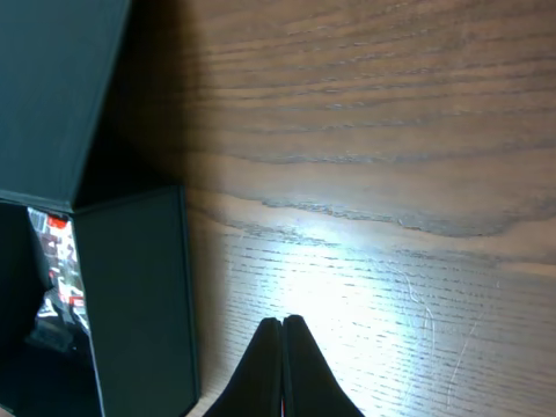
quick q: the surface at 205,217 farther from cam than the surface at 79,300?
Answer: No.
quick q: the surface at 72,257 farther from cam than the surface at 509,344?
Answer: Yes.
quick q: the surface at 458,337 farther from cam than the surface at 502,133?
Answer: Yes.
So how far is the surface at 458,337 from the surface at 509,344? Reply in plain English.
Answer: Roughly 2.2 centimetres in a straight line.
